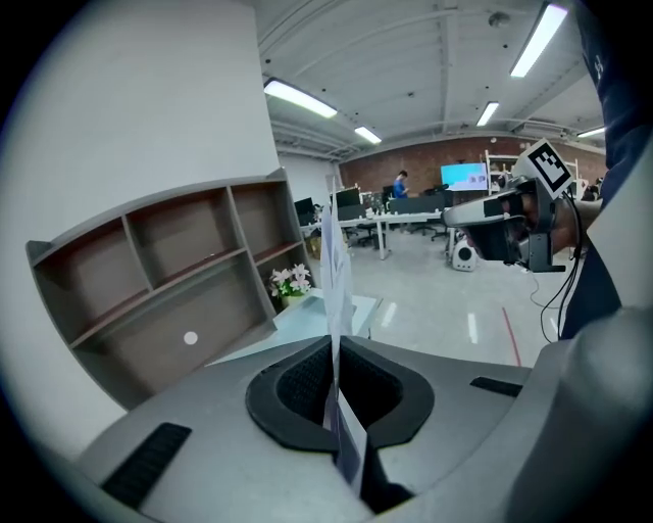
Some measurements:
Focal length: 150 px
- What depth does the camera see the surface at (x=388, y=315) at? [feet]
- 4.8ft.
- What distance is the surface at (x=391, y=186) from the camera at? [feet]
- 15.3ft.
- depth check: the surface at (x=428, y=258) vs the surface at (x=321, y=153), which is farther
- The surface at (x=321, y=153).
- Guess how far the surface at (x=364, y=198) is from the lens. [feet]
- 8.9ft.
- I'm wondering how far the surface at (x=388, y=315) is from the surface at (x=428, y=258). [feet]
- 5.1ft.
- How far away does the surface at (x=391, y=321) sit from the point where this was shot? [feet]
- 4.5ft.
